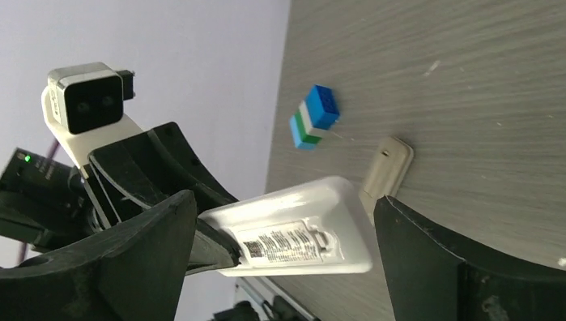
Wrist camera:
- Relative to the camera, is point (324,8) farther off than point (417,292)? Return a boolean.
- true
- Is the distance from the camera to point (475,74) smaller than the distance from the camera to point (410,60)? Return a boolean.
- true
- From the camera's point of view, is point (338,117) or point (491,69) farther away?
- point (338,117)
- Work out how far point (463,78) is from the camera's viewpoint.
- approximately 37.2 cm
- How much is the distance from point (463,78) to point (417,292)?
- approximately 33.8 cm
